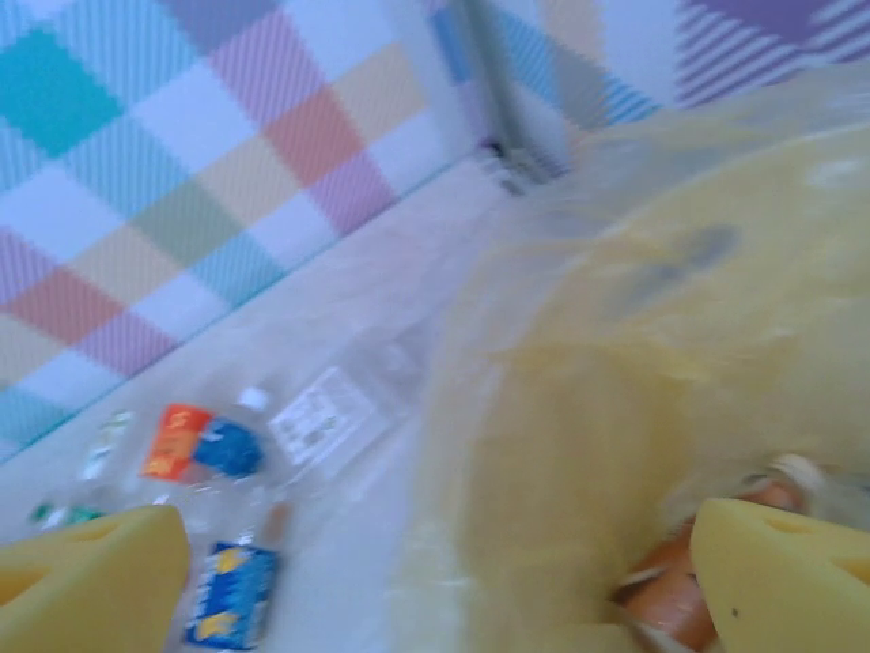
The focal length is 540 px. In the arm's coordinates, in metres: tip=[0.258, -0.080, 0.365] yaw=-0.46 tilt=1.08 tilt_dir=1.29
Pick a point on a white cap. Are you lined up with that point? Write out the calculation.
White cap: pixel (798, 468)
Where the gripper would land, going straight down: (586, 631)
Gap right in the image ≈ 0.144 m
Gap up in the image ≈ 0.092 m
Image right, in the arm's axes = (cos(yaw), sin(yaw)) = (cos(-0.46), sin(-0.46)) = (0.896, -0.444)
Image up, in the arm's axes = (-sin(yaw), cos(yaw)) = (0.444, 0.896)
Move = gap right × image right + gap up × image up = 0.144 × (0.896, -0.444) + 0.092 × (0.444, 0.896) = (0.170, 0.018) m
New position = tip + move = (0.258, -0.080) + (0.170, 0.018) = (0.428, -0.062) m
Distance to move = √(0.170² + 0.018²) = 0.171 m
Lined up (within 0.02 m)? 0.171 ≥ 0.02, so no
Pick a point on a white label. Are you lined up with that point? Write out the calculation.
White label: pixel (331, 407)
Where the gripper would land, going straight down: (586, 631)
Gap right in the image ≈ -0.207 m
Gap up in the image ≈ 0.193 m
Image right, in the arm's axes = (cos(yaw), sin(yaw)) = (cos(-0.46), sin(-0.46)) = (0.896, -0.444)
Image up, in the arm's axes = (-sin(yaw), cos(yaw)) = (0.444, 0.896)
Move = gap right × image right + gap up × image up = -0.207 × (0.896, -0.444) + 0.193 × (0.444, 0.896) = (-0.100, 0.265) m
New position = tip + move = (0.258, -0.080) + (-0.100, 0.265) = (0.158, 0.185) m
Distance to move = √((-0.100)² + 0.265²) = 0.283 m
Lined up (within 0.02 m)? 0.283 ≥ 0.02, so no
